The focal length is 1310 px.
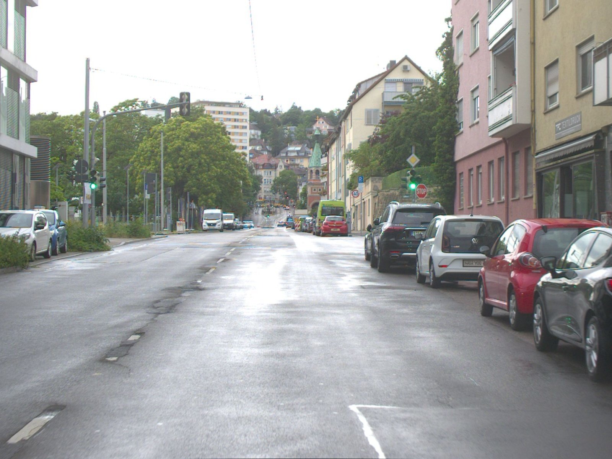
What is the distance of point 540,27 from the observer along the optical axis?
3876 cm

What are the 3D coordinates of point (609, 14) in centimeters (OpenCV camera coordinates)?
(720, -505, 3109)

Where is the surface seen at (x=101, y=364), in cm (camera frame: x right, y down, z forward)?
(-204, 134, 1308)

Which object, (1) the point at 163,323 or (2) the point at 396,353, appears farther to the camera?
(1) the point at 163,323

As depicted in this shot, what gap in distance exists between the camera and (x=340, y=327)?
671 inches

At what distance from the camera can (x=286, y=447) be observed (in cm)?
862

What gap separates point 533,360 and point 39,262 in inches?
894

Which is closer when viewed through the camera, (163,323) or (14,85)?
(163,323)

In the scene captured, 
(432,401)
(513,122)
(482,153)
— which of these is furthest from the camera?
(482,153)

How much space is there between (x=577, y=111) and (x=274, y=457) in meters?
27.9

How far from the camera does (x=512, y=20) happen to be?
4124cm

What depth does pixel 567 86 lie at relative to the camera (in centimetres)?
3642

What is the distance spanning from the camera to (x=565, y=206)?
3583cm

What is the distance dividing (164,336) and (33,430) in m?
6.70

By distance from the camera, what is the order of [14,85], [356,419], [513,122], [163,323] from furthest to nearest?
[14,85]
[513,122]
[163,323]
[356,419]

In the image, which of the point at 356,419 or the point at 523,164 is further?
the point at 523,164

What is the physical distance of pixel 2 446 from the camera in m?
8.39

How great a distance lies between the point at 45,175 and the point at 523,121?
3915 centimetres

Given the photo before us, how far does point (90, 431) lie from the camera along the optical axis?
29.5ft

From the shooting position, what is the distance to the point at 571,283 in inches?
548

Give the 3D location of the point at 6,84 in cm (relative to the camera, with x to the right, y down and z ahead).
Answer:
(-1247, -599, 5444)

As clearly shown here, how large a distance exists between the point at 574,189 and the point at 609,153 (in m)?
4.36

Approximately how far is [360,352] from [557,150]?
24.0 metres
